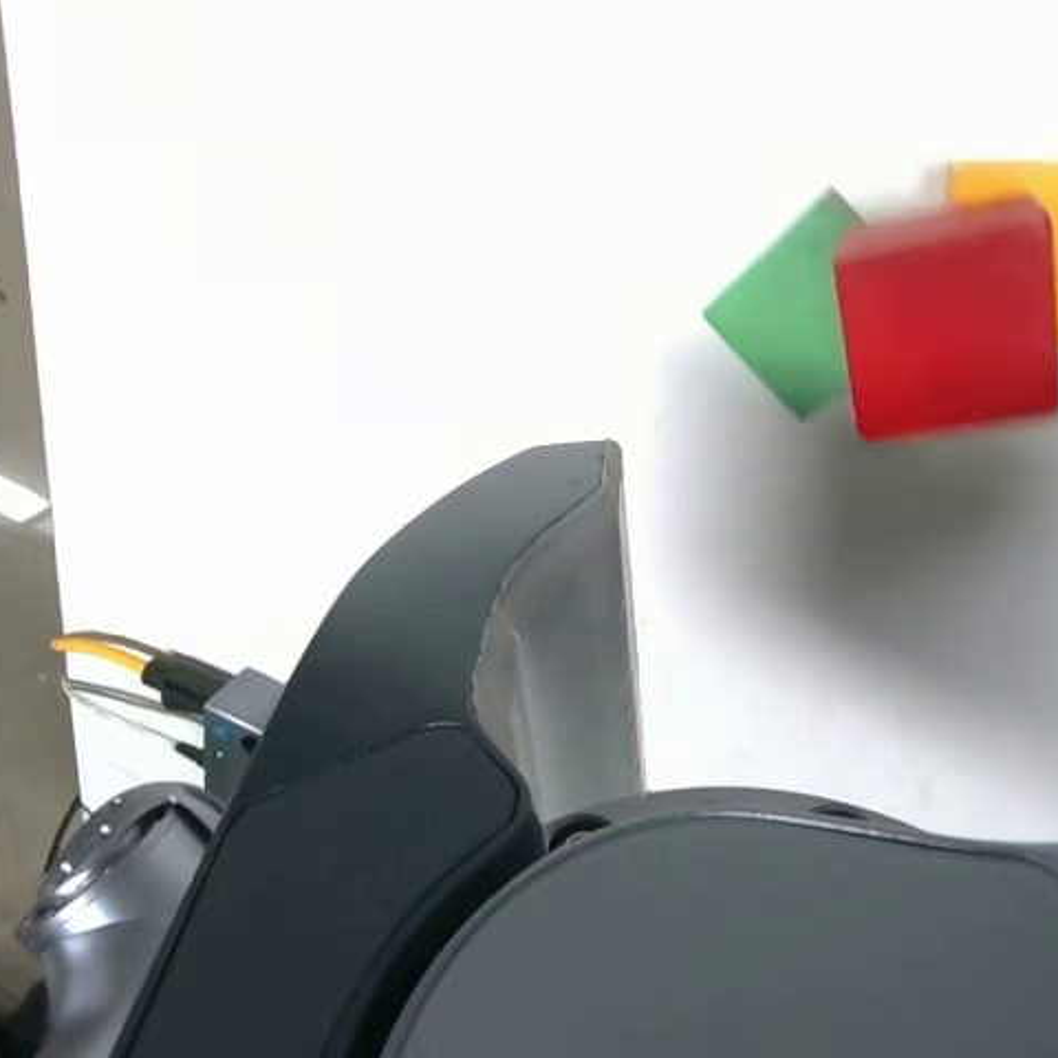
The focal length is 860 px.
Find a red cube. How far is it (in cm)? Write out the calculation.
Location: (944, 292)
Edge pixels: (845, 334), (1054, 303)
Size in pixels = √((1054 − 845)² + (334 − 303)²) = 211 px
True size ≈ 3.9 cm
Depth = focal length × true size ÷ size in pixels = 860 × 3.9 ÷ 211 = 15.9 cm
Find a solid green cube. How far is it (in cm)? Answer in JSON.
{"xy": [779, 318], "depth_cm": 24.0}
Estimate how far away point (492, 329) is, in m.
0.29
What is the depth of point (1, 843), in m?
2.11
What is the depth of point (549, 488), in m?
0.10
